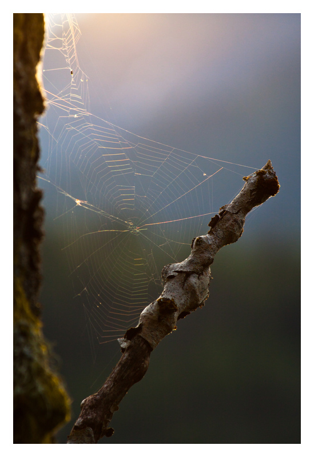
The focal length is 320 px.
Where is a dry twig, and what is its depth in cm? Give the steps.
Location: (170, 307)
Edges: (74, 441), (269, 160)
Size in pixels = √((269 - 74)² + (441 - 160)²) = 342 px
True size ≈ 25.0 cm
Distance = focal length × true size / size in pixels = 320 × 25.0 / 342 = 23.4 cm
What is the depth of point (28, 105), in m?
0.195
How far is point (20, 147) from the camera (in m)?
0.190
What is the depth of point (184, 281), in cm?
24.4
